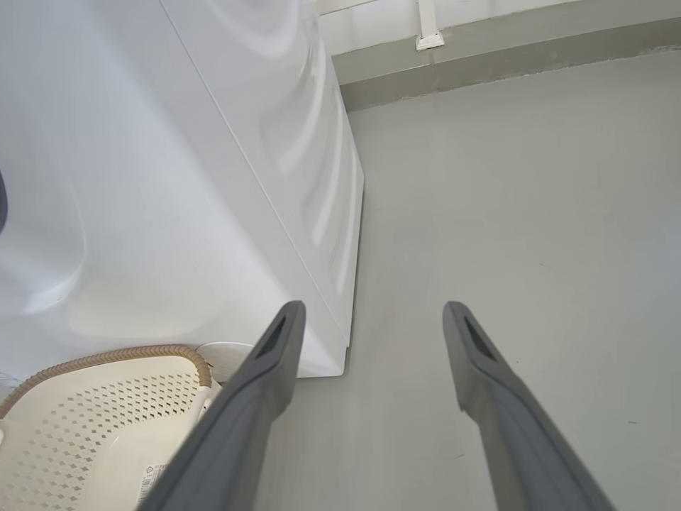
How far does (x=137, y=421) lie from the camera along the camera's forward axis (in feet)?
1.612

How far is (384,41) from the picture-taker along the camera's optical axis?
946mm

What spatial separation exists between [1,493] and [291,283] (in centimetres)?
40.5

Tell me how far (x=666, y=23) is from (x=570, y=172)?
47.2 centimetres

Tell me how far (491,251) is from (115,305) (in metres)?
0.469

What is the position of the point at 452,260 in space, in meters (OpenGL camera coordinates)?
(0.170, -0.007, -0.515)

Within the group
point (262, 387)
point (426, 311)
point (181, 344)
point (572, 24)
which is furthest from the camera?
point (572, 24)

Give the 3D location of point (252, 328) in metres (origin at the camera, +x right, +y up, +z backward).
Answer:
(-0.086, -0.072, -0.350)

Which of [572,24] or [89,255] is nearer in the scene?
[89,255]

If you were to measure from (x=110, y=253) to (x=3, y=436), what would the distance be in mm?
311

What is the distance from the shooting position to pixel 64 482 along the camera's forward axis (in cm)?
43.7

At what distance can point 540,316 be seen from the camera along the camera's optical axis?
0.416 m

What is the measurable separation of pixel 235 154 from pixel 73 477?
484mm

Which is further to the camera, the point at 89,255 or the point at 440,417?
the point at 440,417

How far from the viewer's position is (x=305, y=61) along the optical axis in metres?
0.414

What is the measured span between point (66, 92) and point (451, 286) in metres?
0.444

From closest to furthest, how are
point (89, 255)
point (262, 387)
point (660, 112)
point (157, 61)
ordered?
1. point (262, 387)
2. point (157, 61)
3. point (89, 255)
4. point (660, 112)

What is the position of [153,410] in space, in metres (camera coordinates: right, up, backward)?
(-0.250, -0.208, -0.479)

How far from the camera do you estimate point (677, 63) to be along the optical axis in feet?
2.113

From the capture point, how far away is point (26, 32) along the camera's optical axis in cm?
15.6

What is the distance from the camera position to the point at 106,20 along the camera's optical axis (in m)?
0.156

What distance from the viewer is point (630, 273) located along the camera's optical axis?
1.355 feet

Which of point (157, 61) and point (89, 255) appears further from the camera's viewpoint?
point (89, 255)
